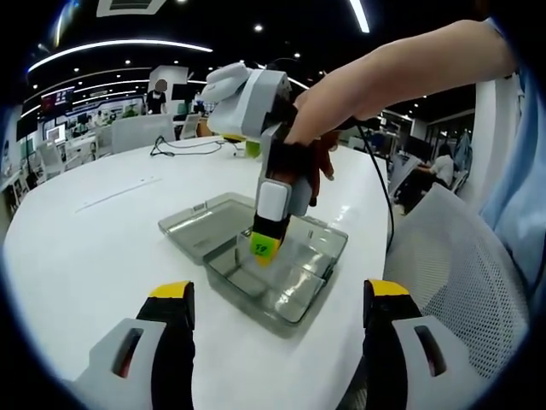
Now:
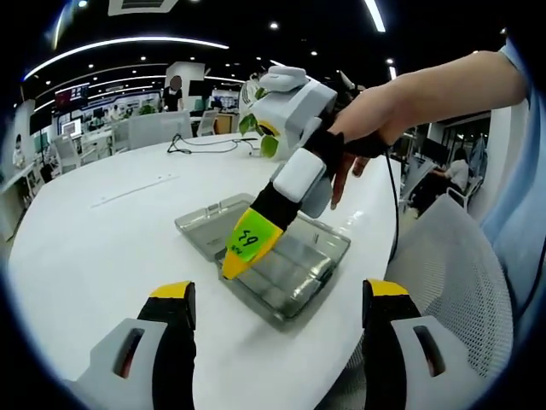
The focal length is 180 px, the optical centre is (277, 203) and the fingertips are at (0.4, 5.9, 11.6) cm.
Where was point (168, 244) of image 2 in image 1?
[153, 247]
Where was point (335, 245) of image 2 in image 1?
[326, 240]
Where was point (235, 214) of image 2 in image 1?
[223, 214]
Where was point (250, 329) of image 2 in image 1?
[248, 336]
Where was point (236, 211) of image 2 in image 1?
[223, 210]
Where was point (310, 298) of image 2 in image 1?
[312, 300]
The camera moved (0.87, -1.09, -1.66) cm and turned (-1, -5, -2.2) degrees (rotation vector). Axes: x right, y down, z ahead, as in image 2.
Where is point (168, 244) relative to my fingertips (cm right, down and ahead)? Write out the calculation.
In image 1: (153, 247)
Lens distortion: too large to triangulate
Depth by eye ≈ 25.4 cm
Right of the camera ≈ -18.1 cm
Down from the camera ≈ 6.8 cm
From the fingertips = (right, down, depth) - fingertips = (-18.1, 6.8, 25.4) - (0.4, 5.9, 11.6) = (-18.5, 0.9, 13.8) cm
Between the fingers? no
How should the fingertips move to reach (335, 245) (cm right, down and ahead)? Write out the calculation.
In image 1: (326, 240)
Lens distortion: small
With the camera's turn undone = (326, 240) rotated by (1, 5, 2.2) degrees = (342, 240)
Parallax in x = 342 - 335 = 7 px, too small to triangulate
Depth by eye ≈ 26.7 cm
Right of the camera ≈ 9.1 cm
Down from the camera ≈ 6.6 cm
From the fingertips = (right, down, depth) - fingertips = (9.1, 6.6, 26.7) - (0.4, 5.9, 11.6) = (8.7, 0.7, 15.1) cm
Between the fingers? no
